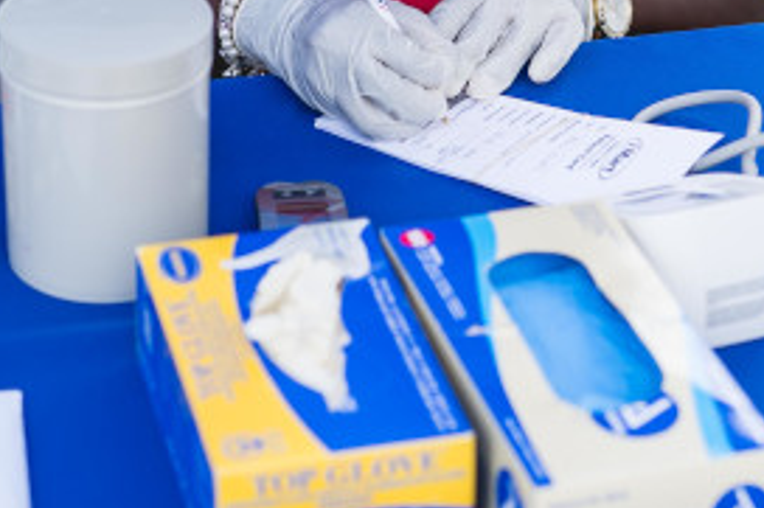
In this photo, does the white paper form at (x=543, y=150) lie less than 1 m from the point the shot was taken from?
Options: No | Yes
No
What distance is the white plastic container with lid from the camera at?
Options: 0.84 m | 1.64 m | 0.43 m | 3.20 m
1.64 m
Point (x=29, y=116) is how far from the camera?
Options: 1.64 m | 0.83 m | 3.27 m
1.64 m
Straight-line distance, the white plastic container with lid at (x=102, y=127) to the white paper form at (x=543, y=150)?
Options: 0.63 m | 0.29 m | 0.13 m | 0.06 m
0.29 m
